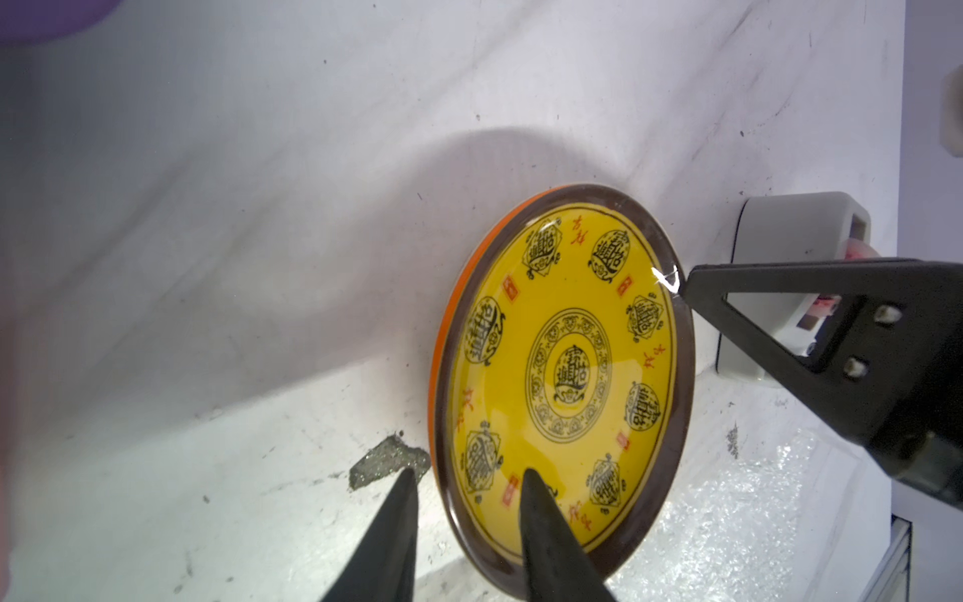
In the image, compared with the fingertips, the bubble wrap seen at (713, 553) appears lower.
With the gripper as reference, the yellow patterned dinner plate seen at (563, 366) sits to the right.
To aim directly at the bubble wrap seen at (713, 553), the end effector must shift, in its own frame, down.
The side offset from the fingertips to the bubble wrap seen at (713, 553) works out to 6.7 in to the right.
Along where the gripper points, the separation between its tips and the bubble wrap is 2.9 in.
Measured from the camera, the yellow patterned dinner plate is 5.9 in away.
